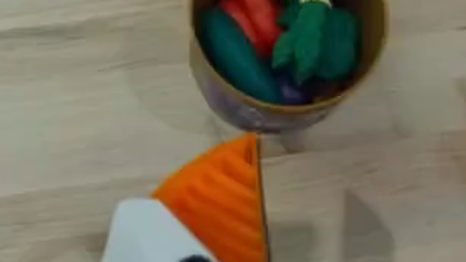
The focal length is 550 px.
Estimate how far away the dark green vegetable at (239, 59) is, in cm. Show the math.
True size ≈ 2.9 cm
Opposite edges: (220, 73), (254, 49)
Size in pixels = √((254 - 220)² + (73 - 49)²) = 42 px
Distance from the camera = focal length · true size / size in pixels = 550 · 2.9 / 42 = 38.0 cm
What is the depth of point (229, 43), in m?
0.39
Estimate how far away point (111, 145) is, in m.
0.45
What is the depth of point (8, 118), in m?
0.44
